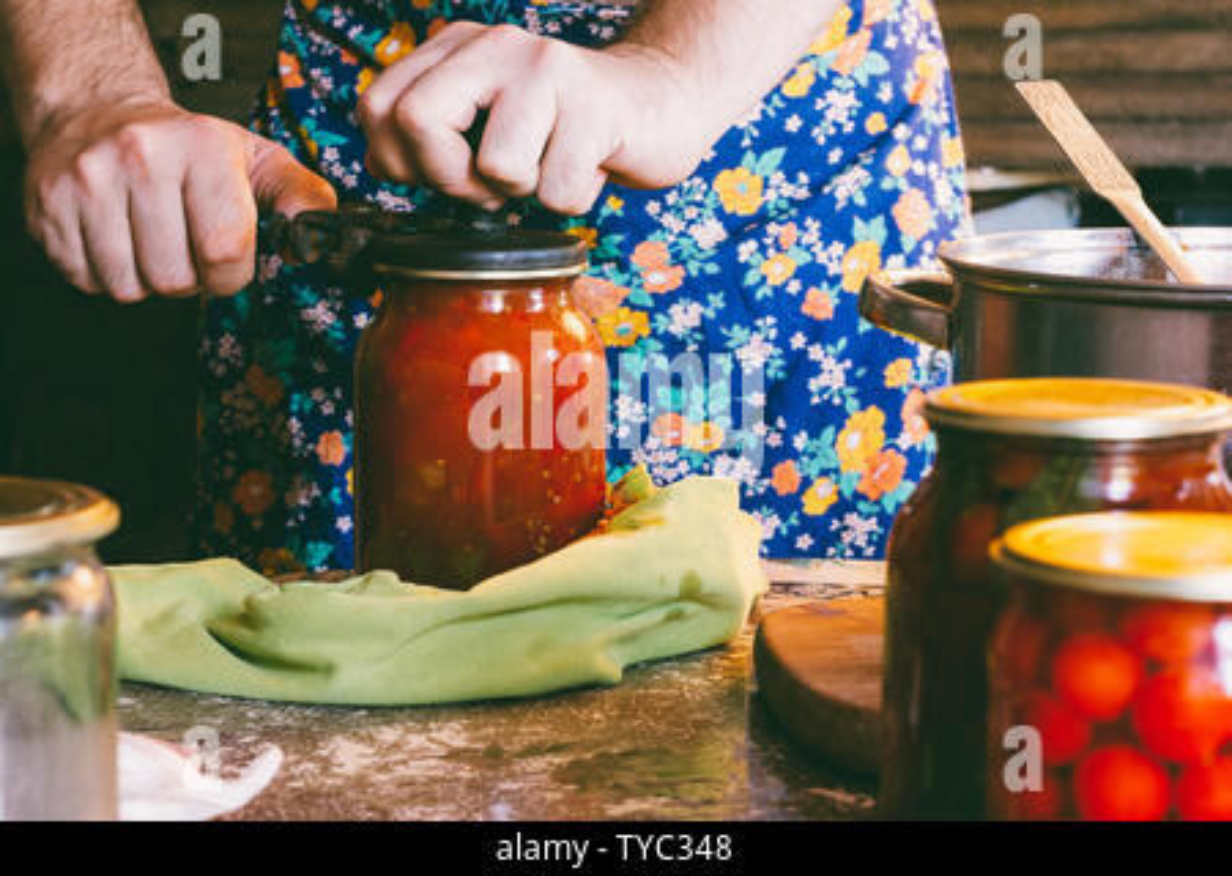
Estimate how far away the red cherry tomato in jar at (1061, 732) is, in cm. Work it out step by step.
Edges: (1046, 692), (1046, 764)
Actual span parallel to the image plane ≈ 2.6 cm
Apparent span = 764 − 692 = 72 px
Focal length ≈ 1700 px
Depth = focal length × actual span ÷ apparent span = 1700 × 2.6 ÷ 72 = 61.4 cm
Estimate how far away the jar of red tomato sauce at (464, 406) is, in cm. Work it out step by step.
Edges: (469, 226), (469, 588)
Actual span parallel to the image plane ≈ 21.9 cm
Apparent span = 588 − 226 = 362 px
Depth = focal length × actual span ÷ apparent span = 1700 × 21.9 ÷ 362 = 102.8 cm
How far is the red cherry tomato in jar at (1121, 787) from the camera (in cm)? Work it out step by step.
Edges: (1073, 783), (1169, 783)
Actual span parallel to the image plane ≈ 3.4 cm
Apparent span = 1169 − 1073 = 96 px
Depth = focal length × actual span ÷ apparent span = 1700 × 3.4 ÷ 96 = 60.2 cm
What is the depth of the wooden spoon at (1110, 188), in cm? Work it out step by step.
Edges: (1032, 80), (1190, 284)
Actual span parallel to the image plane ≈ 16.7 cm
Apparent span = √((1190 − 1032)² + (284 − 80)²) = 258 px
Depth = focal length × actual span ÷ apparent span = 1700 × 16.7 ÷ 258 = 110.0 cm
